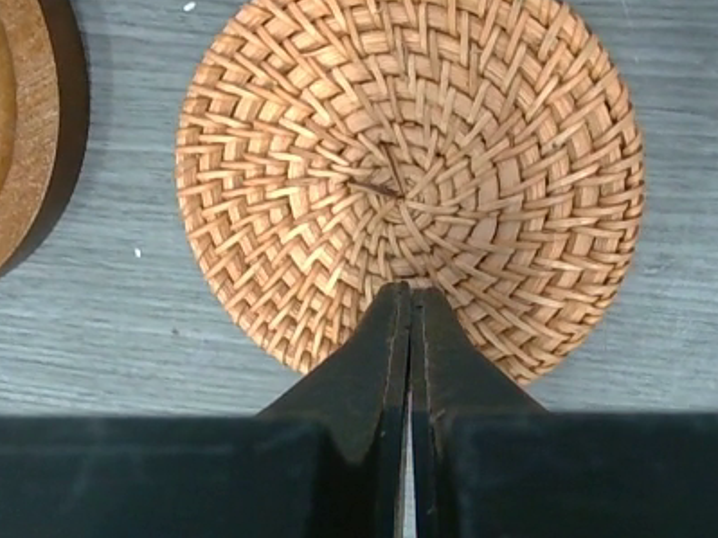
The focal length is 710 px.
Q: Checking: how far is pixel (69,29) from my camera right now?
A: 6.0 in, roughly.
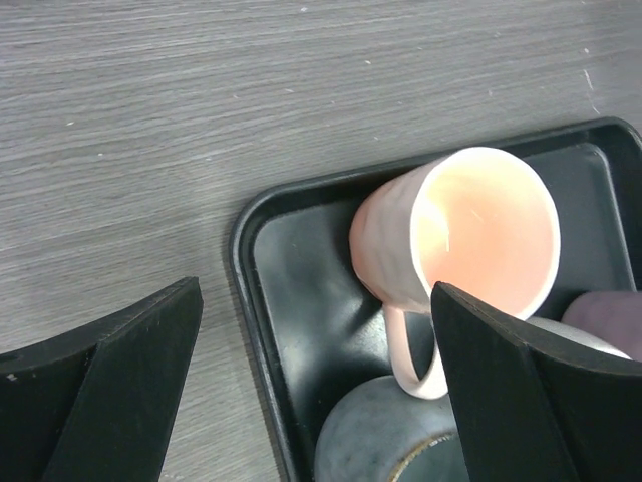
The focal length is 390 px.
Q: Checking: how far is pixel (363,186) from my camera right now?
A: 9.9 in, roughly.
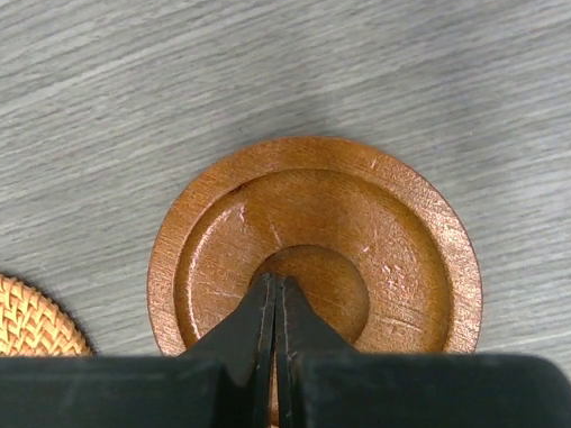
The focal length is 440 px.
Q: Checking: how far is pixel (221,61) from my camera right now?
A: 5.7 in, roughly.
